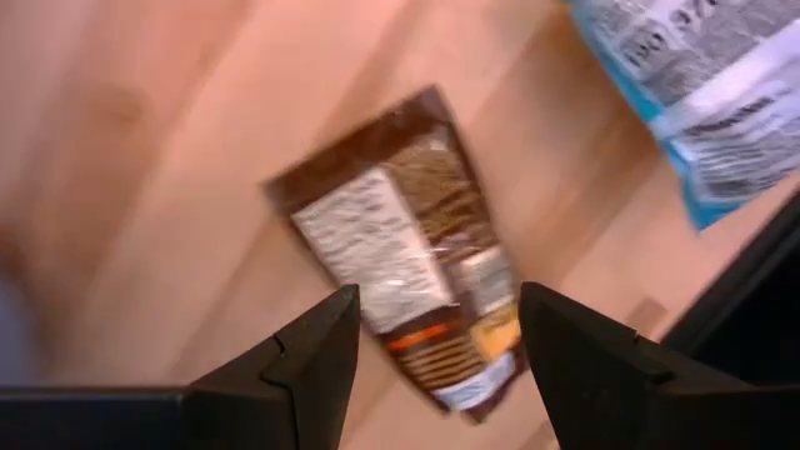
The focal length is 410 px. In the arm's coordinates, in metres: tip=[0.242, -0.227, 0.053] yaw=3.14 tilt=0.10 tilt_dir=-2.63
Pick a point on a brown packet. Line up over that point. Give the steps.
Brown packet: at (379, 200)
Where the gripper would land: (417, 238)
Offset right in the picture ≈ -0.014 m
Offset up in the picture ≈ 0.013 m
Picture right, in the arm's axes = (cos(yaw), sin(yaw)) = (cos(3.14), sin(3.14)) = (-1.000, 0.002)
Picture up, in the arm's axes = (-sin(yaw), cos(yaw)) = (-0.002, -1.000)
Move = offset right × picture right + offset up × picture up = -0.014 × (-1.000, 0.002) + 0.013 × (-0.002, -1.000) = (0.014, -0.013) m
Target = tip + move = (0.242, -0.227) + (0.014, -0.013) = (0.256, -0.240) m
Length of the move = √(0.014² + (-0.013)²) = 0.019 m
Lined up already (within 0.02 m)? 0.019 < 0.02, so yes
